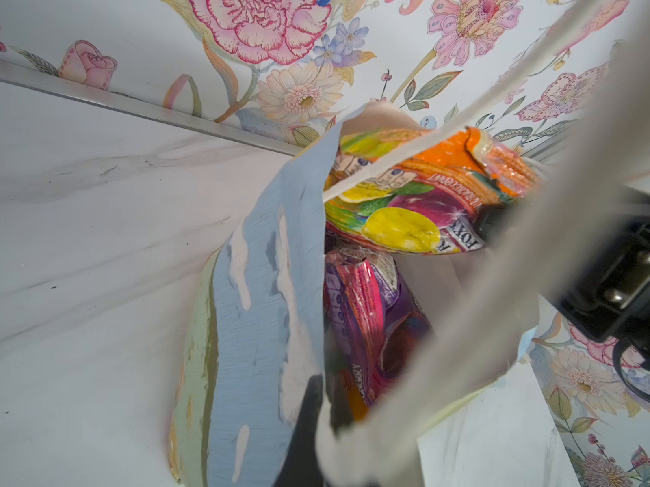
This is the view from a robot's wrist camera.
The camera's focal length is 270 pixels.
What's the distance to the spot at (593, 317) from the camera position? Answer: about 0.139 meters
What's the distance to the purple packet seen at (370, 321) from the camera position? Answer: about 0.160 meters
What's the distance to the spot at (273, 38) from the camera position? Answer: about 0.351 meters
